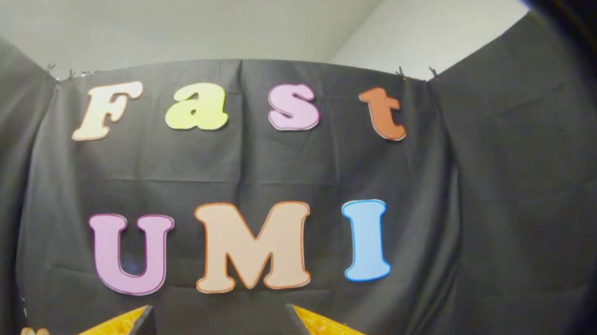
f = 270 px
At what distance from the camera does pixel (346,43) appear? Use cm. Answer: 227.1 centimeters, roughly.
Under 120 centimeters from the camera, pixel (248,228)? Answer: yes
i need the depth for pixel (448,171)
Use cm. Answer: It's 92.3 centimeters away.
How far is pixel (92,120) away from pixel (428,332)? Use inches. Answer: About 59.7 inches.
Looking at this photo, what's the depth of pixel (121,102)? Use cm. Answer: Close to 80.0 centimeters.
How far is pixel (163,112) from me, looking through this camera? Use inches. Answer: Maybe 31.9 inches.
